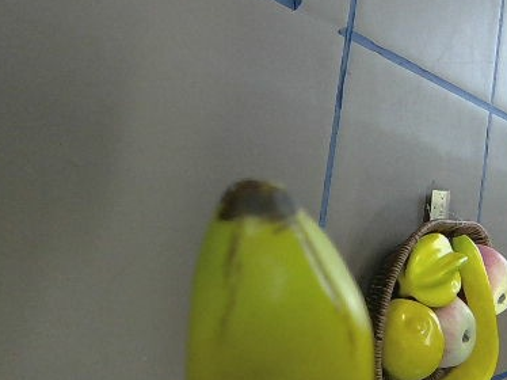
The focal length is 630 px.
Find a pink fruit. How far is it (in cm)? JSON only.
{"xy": [456, 318], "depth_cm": 66.0}
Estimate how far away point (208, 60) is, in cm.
47.6
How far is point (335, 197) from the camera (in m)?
0.615
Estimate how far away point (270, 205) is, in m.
0.142
